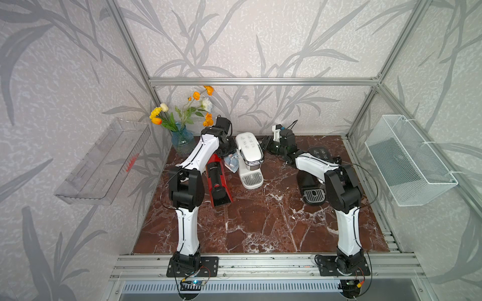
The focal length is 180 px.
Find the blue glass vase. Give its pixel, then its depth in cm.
(180, 138), 105.1 cm
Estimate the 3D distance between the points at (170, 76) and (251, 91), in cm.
43.1
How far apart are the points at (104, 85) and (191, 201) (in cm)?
57.3
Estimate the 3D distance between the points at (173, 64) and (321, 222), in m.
1.055
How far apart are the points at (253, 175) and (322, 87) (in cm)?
62.2
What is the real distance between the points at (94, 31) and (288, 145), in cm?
83.3
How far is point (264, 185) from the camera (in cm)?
99.9
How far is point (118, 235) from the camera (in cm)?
78.1
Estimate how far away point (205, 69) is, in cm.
93.4
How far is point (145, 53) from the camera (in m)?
0.869
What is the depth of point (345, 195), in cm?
56.4
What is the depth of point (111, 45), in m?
0.741
